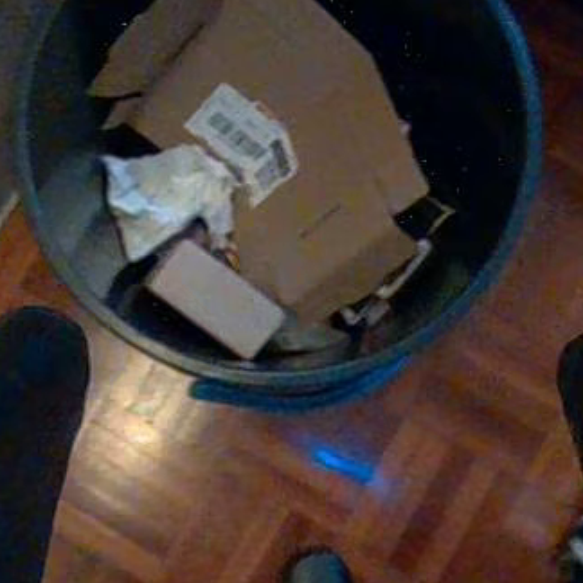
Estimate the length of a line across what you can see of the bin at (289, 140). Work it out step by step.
True size ~ 31.2 cm
Edge pixels: (48, 20), (509, 251)
Apparent size = sqrt((509 - 48)**2 + (251 - 20)**2) = 516 px
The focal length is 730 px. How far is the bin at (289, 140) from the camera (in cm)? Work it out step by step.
Depth = focal length * true size / apparent size = 730 * 31.2 / 516 = 44.1 cm
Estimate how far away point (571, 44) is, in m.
0.707
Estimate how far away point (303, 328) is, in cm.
51.5
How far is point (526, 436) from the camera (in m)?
0.684
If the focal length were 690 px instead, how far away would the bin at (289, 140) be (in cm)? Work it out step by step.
Depth = focal length * true size / apparent size = 690 * 31.2 / 516 = 41.7 cm
